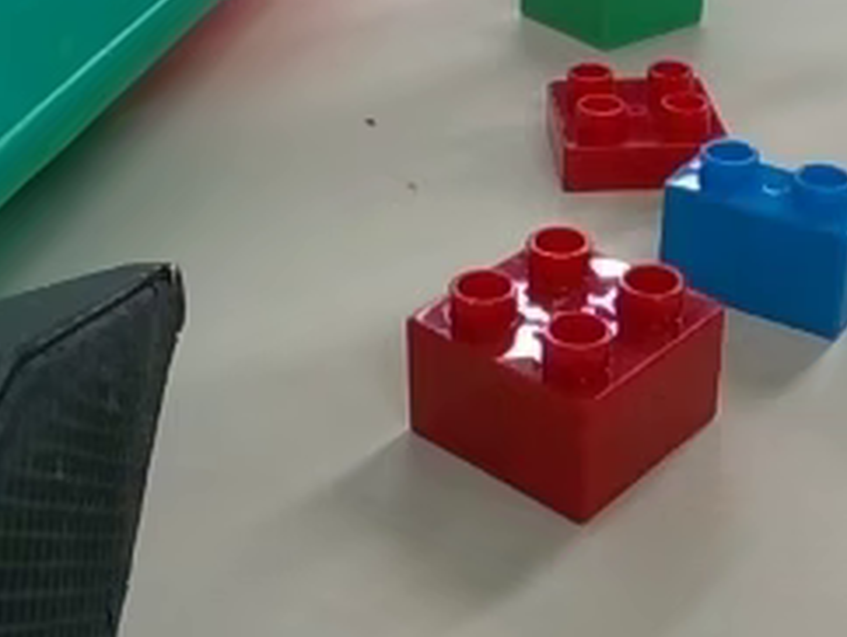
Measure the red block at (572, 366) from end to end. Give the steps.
Physical size ≈ 4.1 cm
Endpoints: (445, 295), (692, 433)
Apparent size = √((692 - 445)² + (433 - 295)²) = 283 px
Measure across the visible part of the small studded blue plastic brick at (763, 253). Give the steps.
Physical size ≈ 2.4 cm
Endpoints: (747, 310), (788, 172)
Apparent size = √((788 - 747)² + (310 - 172)²) = 144 px
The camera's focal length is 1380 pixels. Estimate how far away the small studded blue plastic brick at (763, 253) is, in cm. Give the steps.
Depth = focal length · physical size / apparent size = 1380 · 2.4 / 144 = 23.0 cm
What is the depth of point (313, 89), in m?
0.313
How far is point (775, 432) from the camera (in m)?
0.204
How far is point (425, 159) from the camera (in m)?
0.281
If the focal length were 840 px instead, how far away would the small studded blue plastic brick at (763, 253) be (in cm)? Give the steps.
Depth = focal length · physical size / apparent size = 840 · 2.4 / 144 = 14.0 cm
